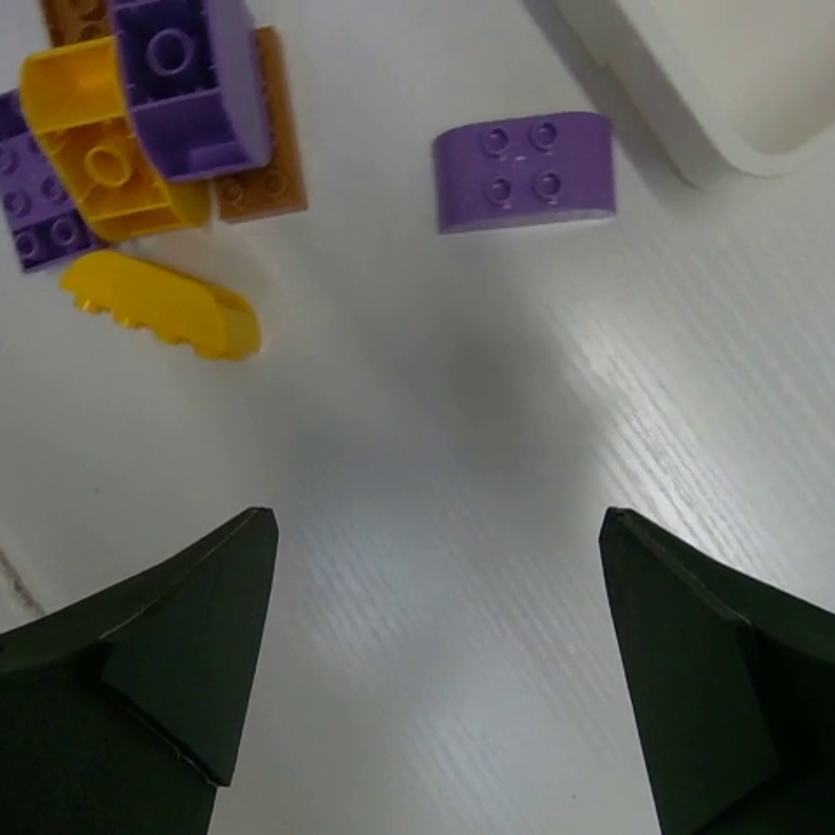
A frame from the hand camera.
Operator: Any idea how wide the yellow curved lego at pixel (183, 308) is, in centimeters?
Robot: Around 2 centimeters.
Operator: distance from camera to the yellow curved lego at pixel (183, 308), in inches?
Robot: Around 9 inches.
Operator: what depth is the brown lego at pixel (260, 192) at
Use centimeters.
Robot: Around 24 centimeters.
